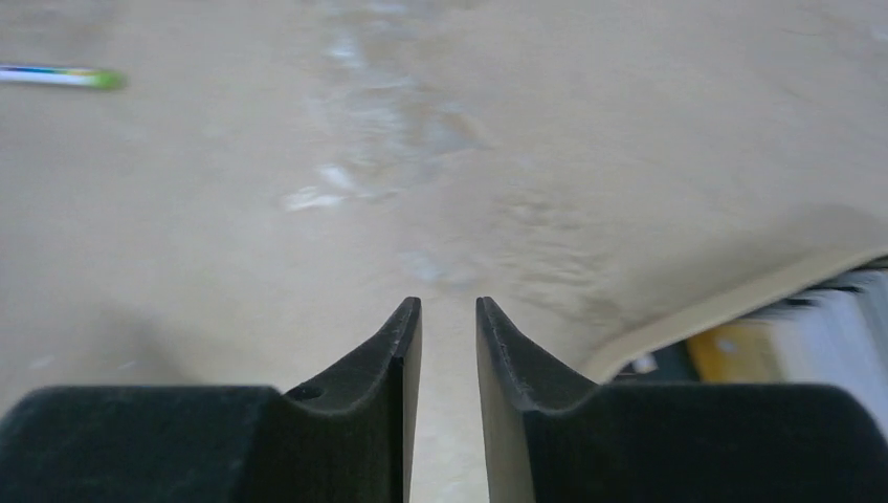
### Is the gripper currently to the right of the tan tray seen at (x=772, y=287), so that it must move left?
Nope

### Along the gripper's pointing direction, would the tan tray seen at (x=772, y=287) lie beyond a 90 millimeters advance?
Nope

